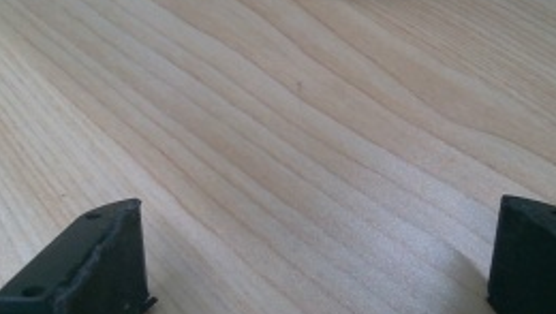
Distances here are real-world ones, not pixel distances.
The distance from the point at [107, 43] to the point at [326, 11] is 0.07 m.
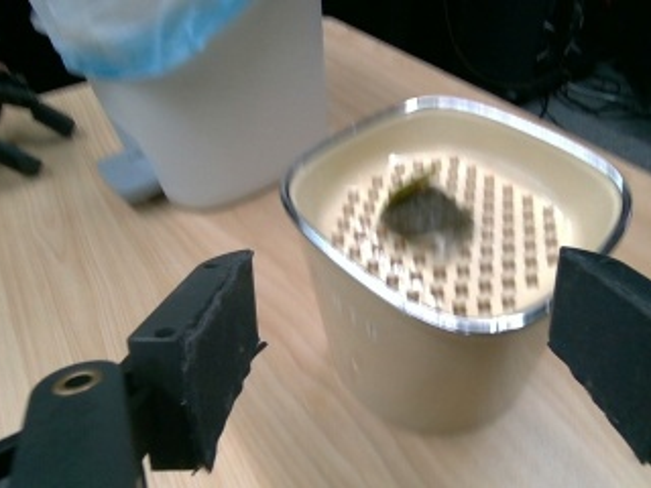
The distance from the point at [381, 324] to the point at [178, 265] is 0.22 m.
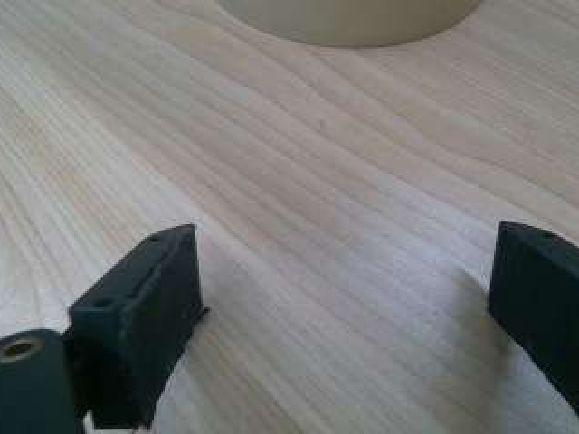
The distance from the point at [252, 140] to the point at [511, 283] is 0.09 m.
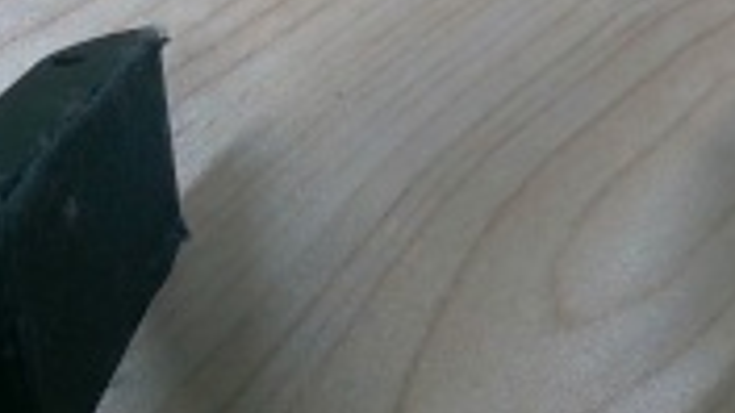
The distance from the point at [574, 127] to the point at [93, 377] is 0.06 m.
